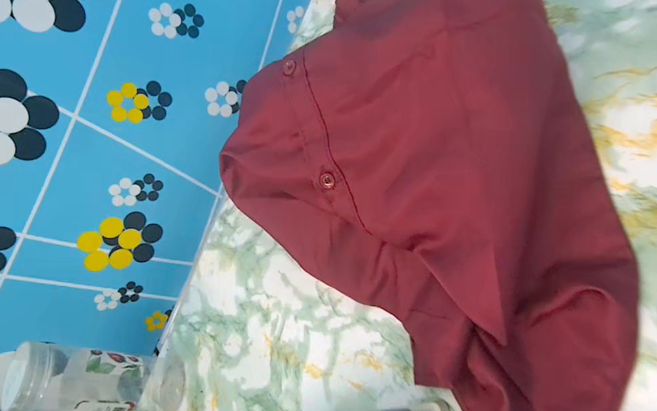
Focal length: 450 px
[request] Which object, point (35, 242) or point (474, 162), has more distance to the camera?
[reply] Point (35, 242).
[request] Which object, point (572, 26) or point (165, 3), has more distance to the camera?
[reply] Point (165, 3).
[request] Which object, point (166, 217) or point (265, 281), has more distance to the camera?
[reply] Point (166, 217).
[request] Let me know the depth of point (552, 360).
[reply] ~276 mm.
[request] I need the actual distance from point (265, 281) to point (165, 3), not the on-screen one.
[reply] ~339 mm.
